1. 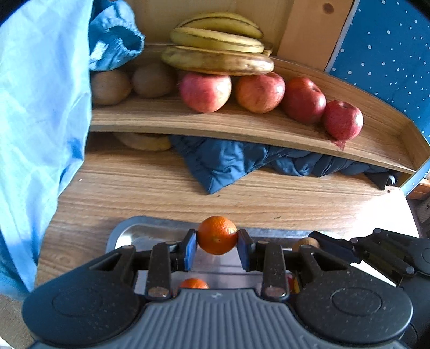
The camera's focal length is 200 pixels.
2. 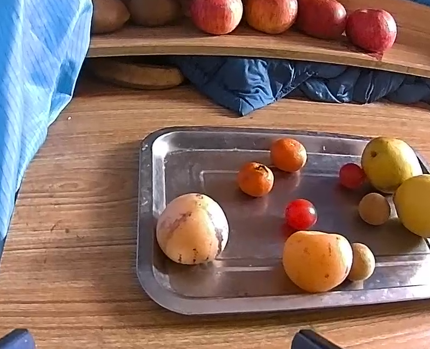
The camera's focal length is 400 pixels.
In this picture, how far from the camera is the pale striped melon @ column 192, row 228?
0.251 metres
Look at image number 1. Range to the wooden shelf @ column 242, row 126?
0.239 metres
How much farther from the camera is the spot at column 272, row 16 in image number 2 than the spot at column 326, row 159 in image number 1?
0.170 metres
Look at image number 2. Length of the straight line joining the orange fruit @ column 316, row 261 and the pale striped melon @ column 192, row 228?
0.082 metres
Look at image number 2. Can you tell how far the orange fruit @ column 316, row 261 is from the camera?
0.243 metres
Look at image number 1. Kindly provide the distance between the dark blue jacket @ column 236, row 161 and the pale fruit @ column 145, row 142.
0.130 metres
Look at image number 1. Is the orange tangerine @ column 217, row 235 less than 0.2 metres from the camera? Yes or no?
yes
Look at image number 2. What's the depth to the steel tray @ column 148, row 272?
0.249 metres
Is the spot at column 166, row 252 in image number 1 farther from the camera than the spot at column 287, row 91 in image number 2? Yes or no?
no
